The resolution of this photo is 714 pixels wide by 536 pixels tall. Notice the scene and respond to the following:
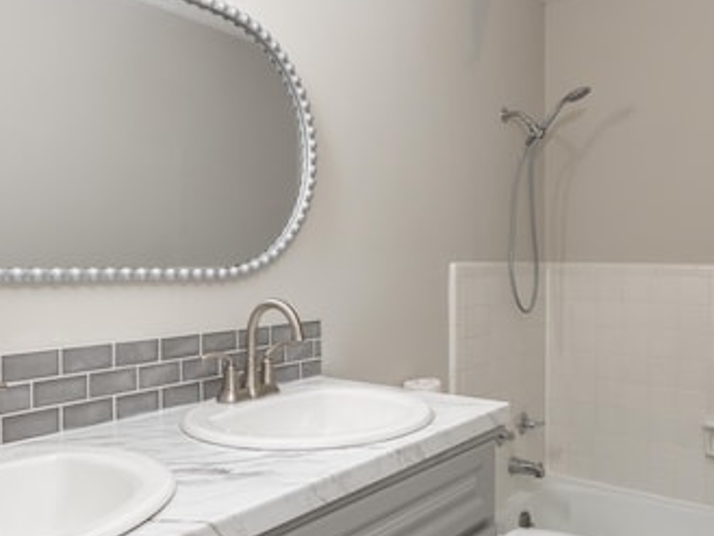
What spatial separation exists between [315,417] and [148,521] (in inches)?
28.7

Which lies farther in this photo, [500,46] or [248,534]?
[500,46]

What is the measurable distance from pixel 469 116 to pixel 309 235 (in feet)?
2.95

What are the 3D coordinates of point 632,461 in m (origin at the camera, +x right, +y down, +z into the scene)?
(1.07, 0.75, 2.48)

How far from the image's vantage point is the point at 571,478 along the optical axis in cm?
262

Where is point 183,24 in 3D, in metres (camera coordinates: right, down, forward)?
(-0.36, -0.51, 1.43)

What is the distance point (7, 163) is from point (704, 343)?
87.9 inches

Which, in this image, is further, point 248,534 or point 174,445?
point 174,445

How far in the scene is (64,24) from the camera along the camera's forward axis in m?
1.25

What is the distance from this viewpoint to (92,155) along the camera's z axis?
1297 millimetres

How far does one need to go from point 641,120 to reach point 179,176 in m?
1.84

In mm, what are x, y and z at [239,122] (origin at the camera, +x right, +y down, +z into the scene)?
(-261, -330, 1538)

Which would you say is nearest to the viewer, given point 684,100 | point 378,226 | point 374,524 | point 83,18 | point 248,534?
point 248,534

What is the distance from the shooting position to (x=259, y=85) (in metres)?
1.56

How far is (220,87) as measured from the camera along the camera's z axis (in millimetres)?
1496

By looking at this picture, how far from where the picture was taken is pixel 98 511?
94cm

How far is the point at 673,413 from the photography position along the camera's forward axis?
2.39 m

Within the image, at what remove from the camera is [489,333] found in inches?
93.5

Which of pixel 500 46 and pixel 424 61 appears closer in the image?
pixel 424 61

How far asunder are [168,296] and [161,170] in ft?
0.85

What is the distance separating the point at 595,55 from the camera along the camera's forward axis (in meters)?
2.60

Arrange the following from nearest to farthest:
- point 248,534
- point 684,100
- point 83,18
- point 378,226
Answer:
point 248,534
point 83,18
point 378,226
point 684,100

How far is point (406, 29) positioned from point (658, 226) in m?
1.22
